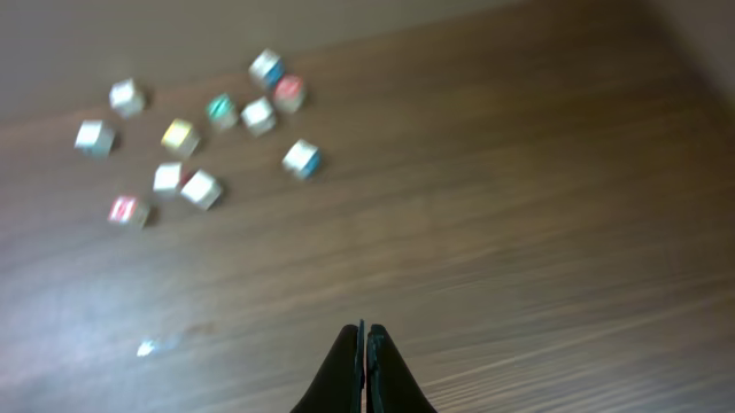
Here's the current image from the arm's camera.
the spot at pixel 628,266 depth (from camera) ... 460 millimetres
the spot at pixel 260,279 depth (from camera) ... 463 millimetres
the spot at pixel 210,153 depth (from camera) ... 535 millimetres
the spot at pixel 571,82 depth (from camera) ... 573 millimetres
